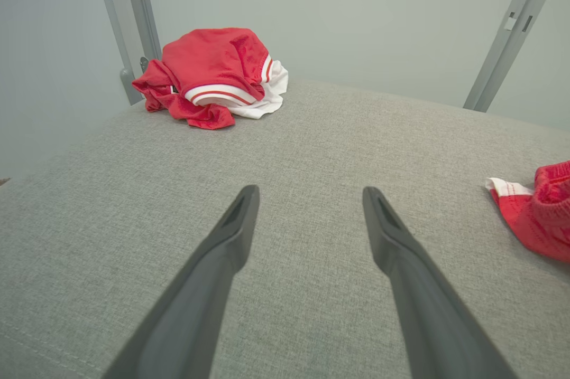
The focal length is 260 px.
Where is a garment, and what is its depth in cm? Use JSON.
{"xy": [217, 77], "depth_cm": 29.9}
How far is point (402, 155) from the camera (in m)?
0.287
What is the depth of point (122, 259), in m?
0.189
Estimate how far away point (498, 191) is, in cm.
23.1
